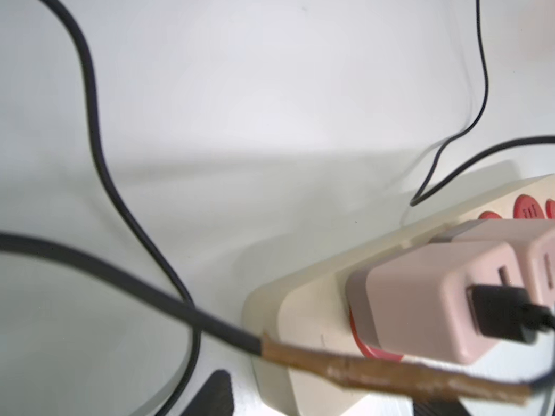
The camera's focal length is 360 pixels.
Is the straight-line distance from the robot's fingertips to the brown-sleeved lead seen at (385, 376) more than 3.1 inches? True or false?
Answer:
false
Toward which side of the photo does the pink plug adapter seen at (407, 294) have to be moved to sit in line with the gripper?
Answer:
left
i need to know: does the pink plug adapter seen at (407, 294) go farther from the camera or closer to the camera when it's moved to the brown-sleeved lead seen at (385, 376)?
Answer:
closer
